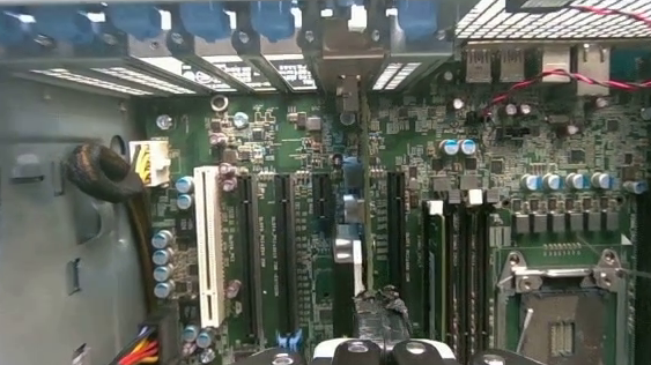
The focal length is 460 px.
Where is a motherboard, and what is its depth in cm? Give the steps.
Location: (492, 214)
Endpoints: (153, 205), (636, 222)
Size in the image = √((636 - 153)² + (222 - 205)²) = 483 px
Real size ≈ 27.4 cm
Depth = focal length × real size / size in the image = 460 × 27.4 / 483 = 26.1 cm
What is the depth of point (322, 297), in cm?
25.7
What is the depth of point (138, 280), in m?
0.249
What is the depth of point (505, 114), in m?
0.248
